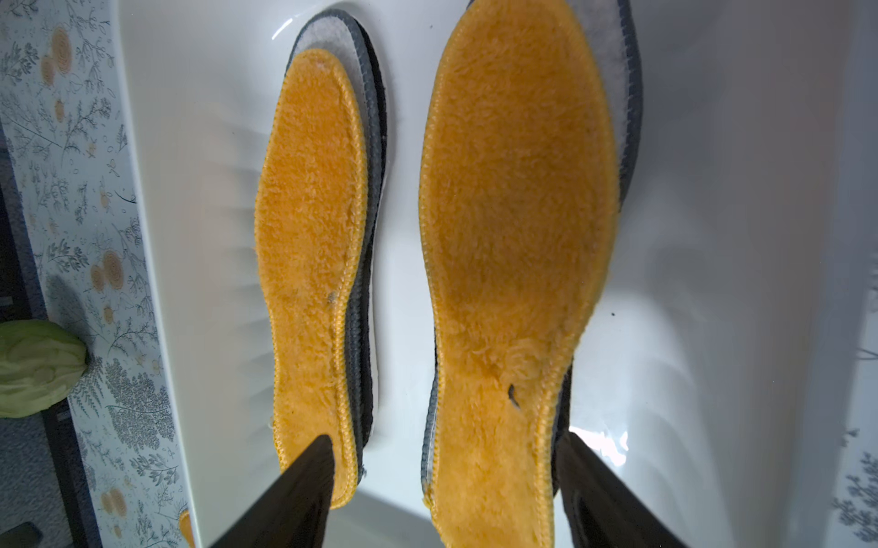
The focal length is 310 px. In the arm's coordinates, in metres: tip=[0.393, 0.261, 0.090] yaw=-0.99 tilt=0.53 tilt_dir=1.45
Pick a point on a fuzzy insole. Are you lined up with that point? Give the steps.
Fuzzy insole: at (312, 181)
Going straight down, the gripper lands at: (479, 398)
Gap right in the image ≈ -0.094 m
Gap up in the image ≈ 0.087 m
Image right, in the arm's axes = (cos(yaw), sin(yaw)) = (cos(-0.99), sin(-0.99)) = (0.549, -0.836)
Image up, in the arm's axes = (-sin(yaw), cos(yaw)) = (0.836, 0.549)
Move = gap right × image right + gap up × image up = -0.094 × (0.549, -0.836) + 0.087 × (0.836, 0.549) = (0.021, 0.126) m
New position = tip + move = (0.393, 0.261) + (0.021, 0.126) = (0.414, 0.387) m
Distance to move = √(0.021² + 0.126²) = 0.128 m
Lined up (within 0.02 m)? 0.128 ≥ 0.02, so no
